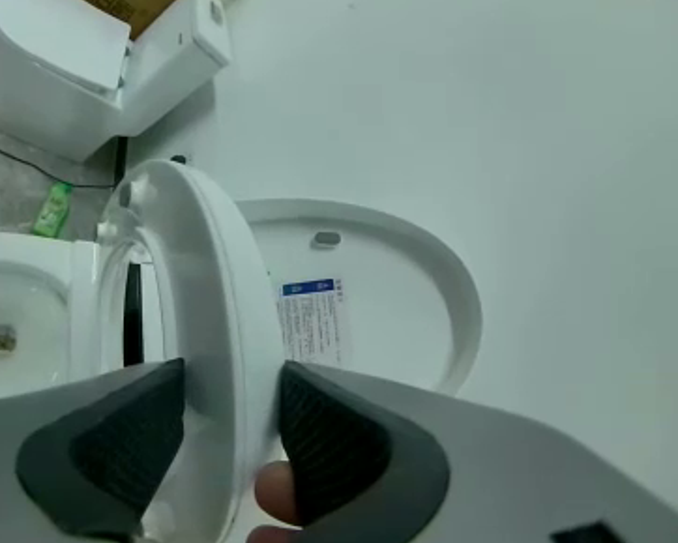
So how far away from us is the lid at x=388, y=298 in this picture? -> 42.9 cm
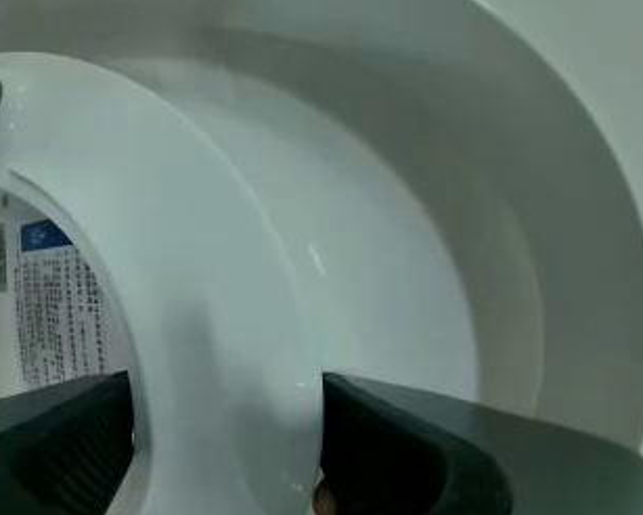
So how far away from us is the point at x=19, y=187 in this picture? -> 7.1 cm
